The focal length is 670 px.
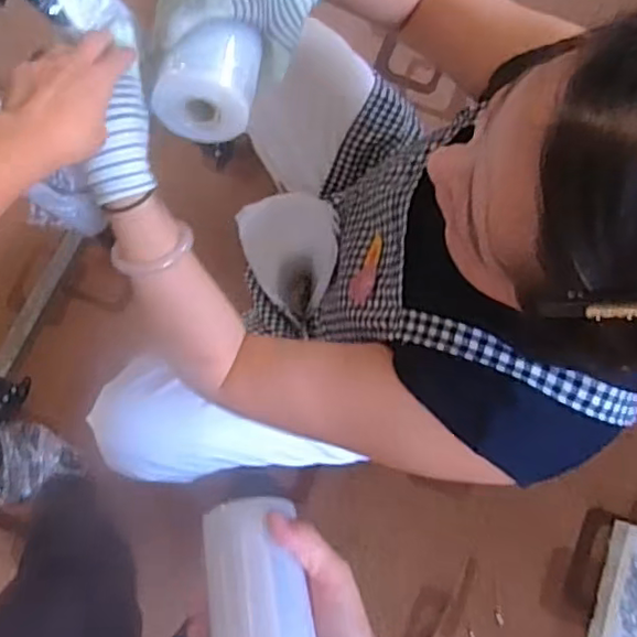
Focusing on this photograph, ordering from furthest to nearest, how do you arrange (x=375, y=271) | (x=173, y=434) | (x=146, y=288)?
(x=173, y=434)
(x=375, y=271)
(x=146, y=288)

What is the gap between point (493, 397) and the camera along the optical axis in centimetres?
52.6

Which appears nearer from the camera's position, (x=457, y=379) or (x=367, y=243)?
(x=457, y=379)

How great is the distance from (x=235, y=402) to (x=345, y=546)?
0.706 metres

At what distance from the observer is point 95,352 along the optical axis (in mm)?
1337

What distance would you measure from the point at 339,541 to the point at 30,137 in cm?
102.7

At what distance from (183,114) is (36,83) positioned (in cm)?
13.4

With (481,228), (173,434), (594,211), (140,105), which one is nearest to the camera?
(594,211)

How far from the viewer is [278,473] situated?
1220 millimetres

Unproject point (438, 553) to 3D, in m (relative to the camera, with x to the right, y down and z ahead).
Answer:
(0.209, 0.413, 1.282)

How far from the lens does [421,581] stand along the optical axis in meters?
1.265

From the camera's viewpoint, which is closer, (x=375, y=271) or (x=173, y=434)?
(x=375, y=271)

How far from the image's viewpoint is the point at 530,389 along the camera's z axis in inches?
20.67

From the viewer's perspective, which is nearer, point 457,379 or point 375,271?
point 457,379

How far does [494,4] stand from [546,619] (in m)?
1.063

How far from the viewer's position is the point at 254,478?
1.222 m

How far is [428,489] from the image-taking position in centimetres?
129.3

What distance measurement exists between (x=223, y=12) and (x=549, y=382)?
0.374 m

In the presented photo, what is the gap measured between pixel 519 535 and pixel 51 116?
1169 mm

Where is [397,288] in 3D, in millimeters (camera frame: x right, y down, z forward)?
(68, -29, 601)

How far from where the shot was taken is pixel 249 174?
3.864 feet

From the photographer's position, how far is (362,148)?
2.961 ft

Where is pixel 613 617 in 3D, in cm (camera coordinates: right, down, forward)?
(50.5, 50.9, 127.6)
